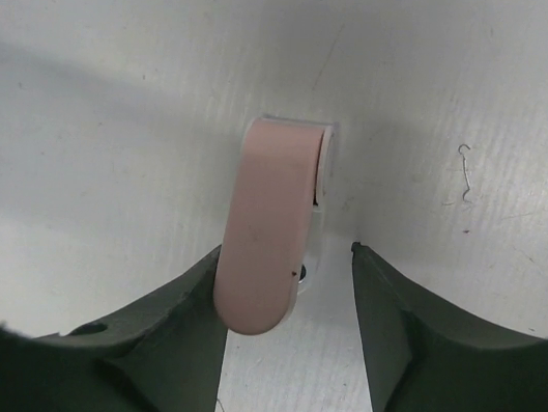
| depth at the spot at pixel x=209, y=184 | 6.3 inches |
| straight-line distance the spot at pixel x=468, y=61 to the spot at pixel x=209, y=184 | 4.0 inches |
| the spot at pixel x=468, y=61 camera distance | 5.1 inches |
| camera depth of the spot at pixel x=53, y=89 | 6.6 inches |
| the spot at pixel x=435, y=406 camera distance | 2.6 inches |
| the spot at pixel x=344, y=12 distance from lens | 5.3 inches |
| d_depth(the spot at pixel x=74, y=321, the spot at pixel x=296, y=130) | 2.7 inches |
